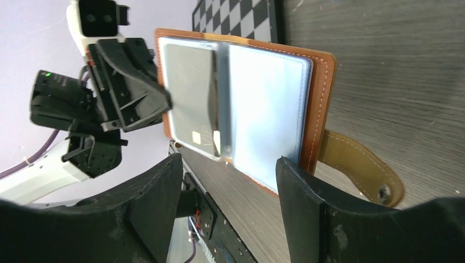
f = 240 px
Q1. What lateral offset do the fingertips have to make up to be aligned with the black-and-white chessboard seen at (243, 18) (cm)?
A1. The lateral shift required before the jaws line up with the black-and-white chessboard seen at (243, 18) is 1.7 centimetres right.

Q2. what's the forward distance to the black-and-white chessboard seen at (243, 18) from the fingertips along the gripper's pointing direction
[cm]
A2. Projected onto the approach axis, the distance from the fingertips to the black-and-white chessboard seen at (243, 18) comes to 30.5 centimetres.

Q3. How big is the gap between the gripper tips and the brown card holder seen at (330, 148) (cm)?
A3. Measured at the fingertips, my distance to the brown card holder seen at (330, 148) is 6.0 centimetres.

